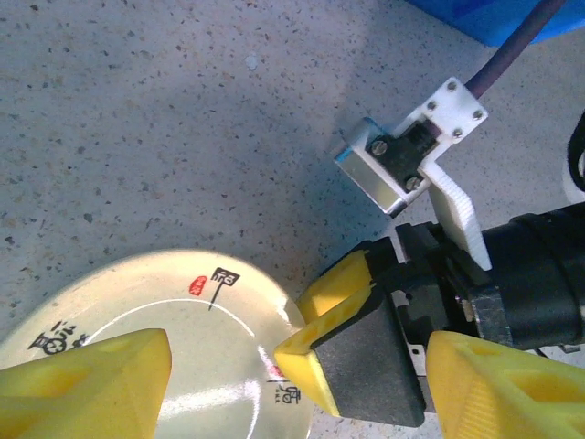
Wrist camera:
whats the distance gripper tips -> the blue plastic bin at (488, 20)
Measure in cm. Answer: Approximately 32.3 centimeters.
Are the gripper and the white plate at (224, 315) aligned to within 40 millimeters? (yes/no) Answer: No.
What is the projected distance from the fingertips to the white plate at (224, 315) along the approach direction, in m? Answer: Looks like 0.071 meters.
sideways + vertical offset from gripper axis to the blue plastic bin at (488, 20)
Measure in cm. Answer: Move the gripper 15.6 centimeters to the right and 8.7 centimeters up.
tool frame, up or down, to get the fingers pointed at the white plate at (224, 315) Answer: In the end effector's frame, the vertical direction toward the white plate at (224, 315) is down.
